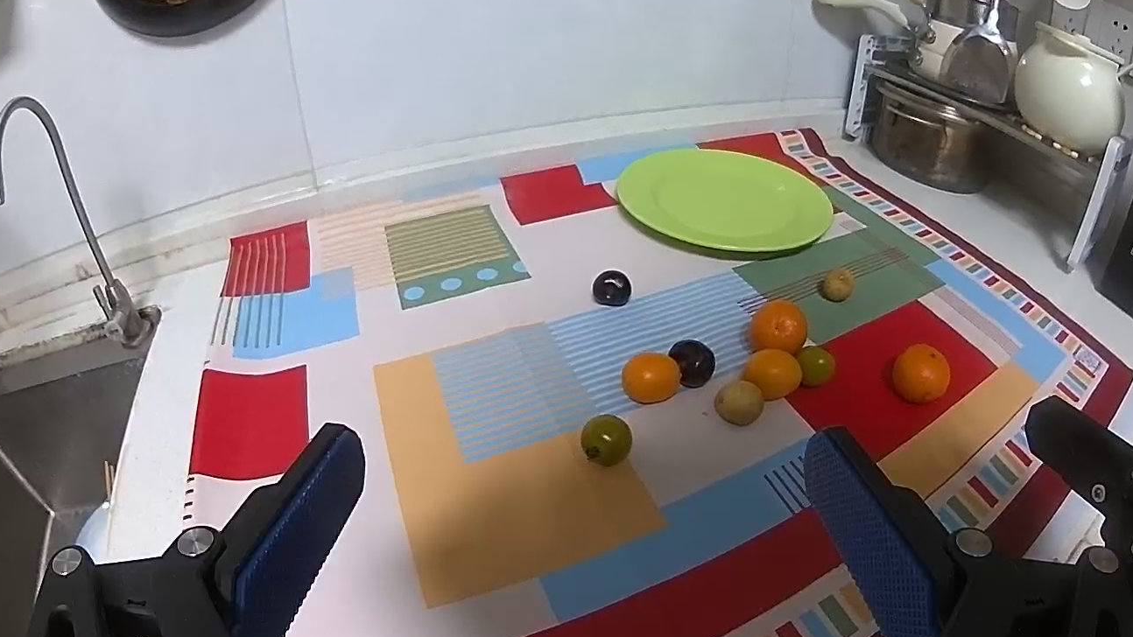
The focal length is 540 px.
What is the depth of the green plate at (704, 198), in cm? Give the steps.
Actual size ≈ 21.7 cm
Edges: (617, 183), (831, 218)
Apparent size = √((831 − 617)² + (218 − 183)²) = 217 px
Distance = focal length × actual size ÷ apparent size = 540 × 21.7 ÷ 217 = 54.0 cm
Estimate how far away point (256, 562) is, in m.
0.062
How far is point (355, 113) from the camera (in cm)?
47.5
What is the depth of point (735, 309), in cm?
40.1
